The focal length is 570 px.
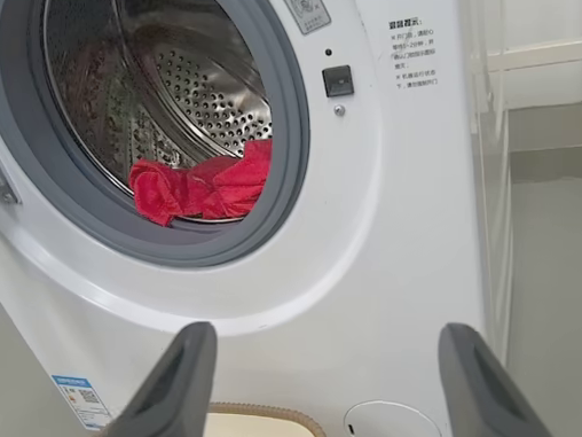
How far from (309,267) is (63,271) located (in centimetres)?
28.6

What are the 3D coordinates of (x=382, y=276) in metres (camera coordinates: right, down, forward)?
(0.076, 0.048, 0.464)

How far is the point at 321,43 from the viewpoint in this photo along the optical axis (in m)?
0.40

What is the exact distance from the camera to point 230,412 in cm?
58.8

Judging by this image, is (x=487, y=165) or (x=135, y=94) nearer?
(x=487, y=165)

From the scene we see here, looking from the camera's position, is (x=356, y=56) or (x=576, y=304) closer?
(x=356, y=56)

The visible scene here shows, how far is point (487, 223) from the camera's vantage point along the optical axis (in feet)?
1.44

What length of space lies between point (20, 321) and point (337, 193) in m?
0.45

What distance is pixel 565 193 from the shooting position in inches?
40.84

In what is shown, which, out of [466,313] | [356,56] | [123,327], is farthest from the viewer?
[123,327]

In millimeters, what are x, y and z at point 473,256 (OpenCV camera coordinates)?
(140, 29, 425)

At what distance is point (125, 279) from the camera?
1.973ft

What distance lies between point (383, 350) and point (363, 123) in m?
0.21

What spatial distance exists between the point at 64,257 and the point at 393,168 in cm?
38.5

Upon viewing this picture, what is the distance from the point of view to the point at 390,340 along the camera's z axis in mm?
497

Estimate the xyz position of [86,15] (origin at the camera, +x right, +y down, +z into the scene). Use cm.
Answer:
(-22.7, -22.5, 63.8)

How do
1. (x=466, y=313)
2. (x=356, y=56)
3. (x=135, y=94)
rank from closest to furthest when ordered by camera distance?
(x=356, y=56) < (x=466, y=313) < (x=135, y=94)

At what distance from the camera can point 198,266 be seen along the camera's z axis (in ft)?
1.85

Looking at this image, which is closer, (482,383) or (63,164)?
(482,383)

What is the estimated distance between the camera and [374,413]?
0.55 metres

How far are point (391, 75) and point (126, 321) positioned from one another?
0.40m

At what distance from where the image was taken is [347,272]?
47.3 centimetres

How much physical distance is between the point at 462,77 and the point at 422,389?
0.29 metres
